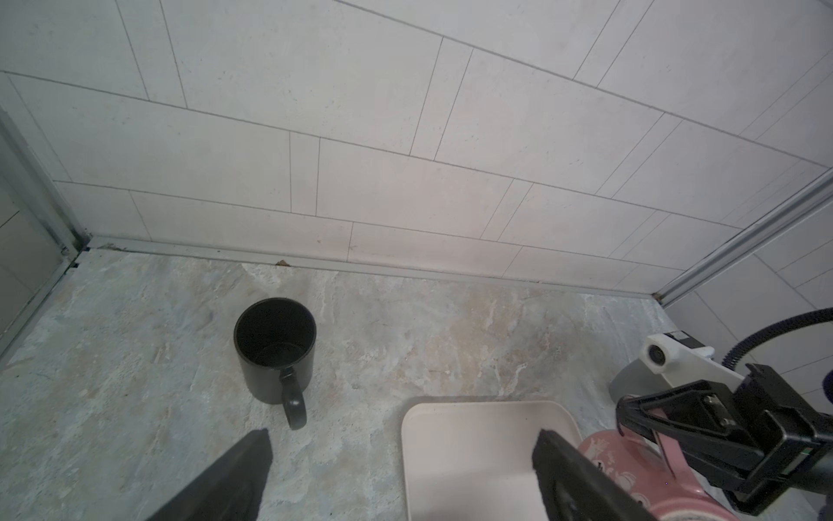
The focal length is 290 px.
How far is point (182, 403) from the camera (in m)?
0.329
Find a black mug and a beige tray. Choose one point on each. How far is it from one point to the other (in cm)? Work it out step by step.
Black mug: at (276, 326), depth ≈ 35.9 cm
Beige tray: at (467, 443), depth ≈ 38.2 cm
Difference in the image plane ≈ 28.2 cm
Depth difference = 38.2 - 35.9 = 2.3 cm
Straight-line distance = √(difference in the image plane² + depth difference²) = √(28.2² + 2.3²) = 28.3 cm
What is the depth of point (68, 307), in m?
0.357
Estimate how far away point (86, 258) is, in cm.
40.1
